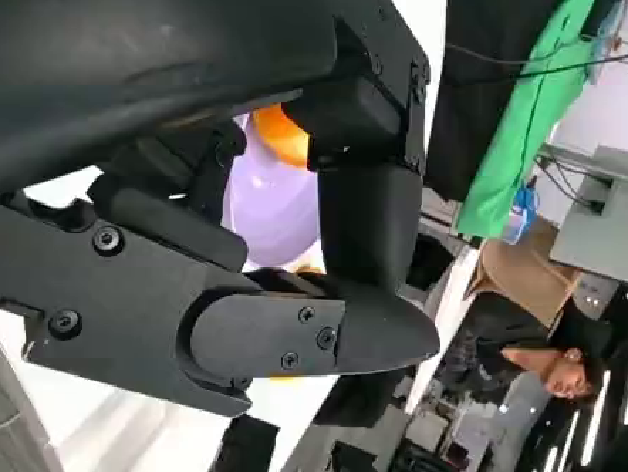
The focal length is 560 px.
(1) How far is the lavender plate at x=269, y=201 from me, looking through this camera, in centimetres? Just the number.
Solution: 39.3
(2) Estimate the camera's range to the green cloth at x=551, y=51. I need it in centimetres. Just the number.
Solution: 77.6
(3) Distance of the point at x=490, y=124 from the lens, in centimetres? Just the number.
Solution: 87.0
